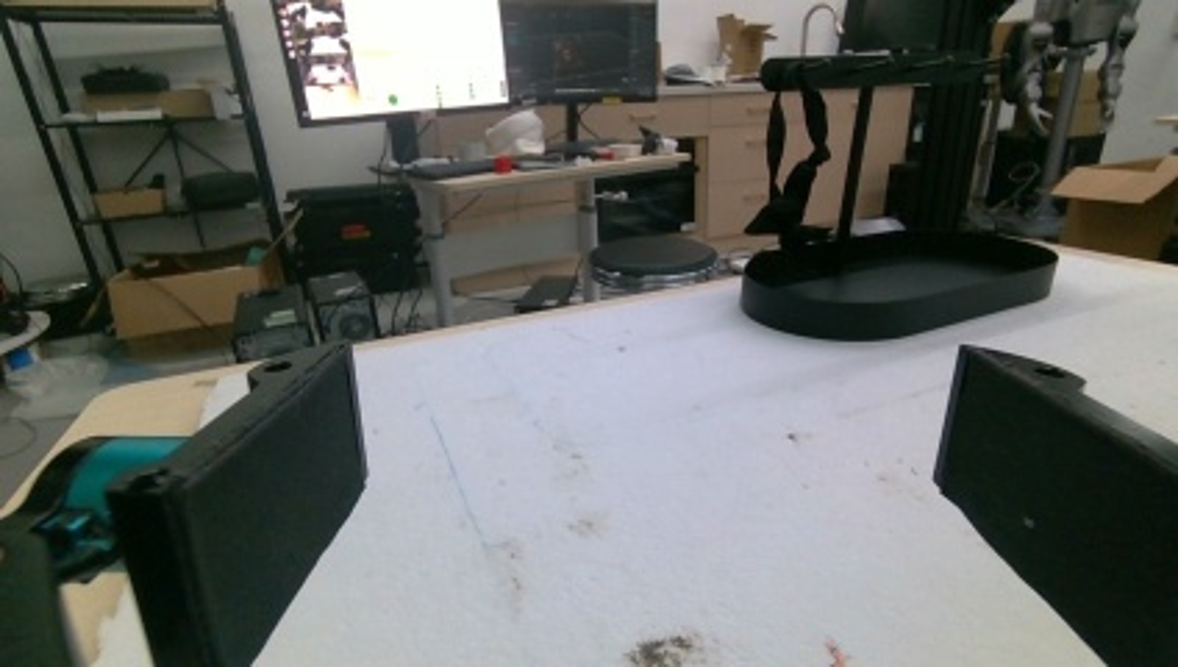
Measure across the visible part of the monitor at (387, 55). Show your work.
True size ≈ 58.4 cm
Opposite edges: (286, 64), (502, 45)
Apparent size = √((502 - 286)² + (64 - 45)²) = 217 px
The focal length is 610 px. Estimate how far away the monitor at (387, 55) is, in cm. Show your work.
Distance = focal length × true size / apparent size = 610 × 58.4 / 217 = 164.2 cm
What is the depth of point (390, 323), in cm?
228.3
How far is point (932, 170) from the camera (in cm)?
151.1
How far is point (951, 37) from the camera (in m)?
1.34
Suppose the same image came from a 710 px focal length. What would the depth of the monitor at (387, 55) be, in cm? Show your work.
Distance = focal length × true size / apparent size = 710 × 58.4 / 217 = 191.1 cm
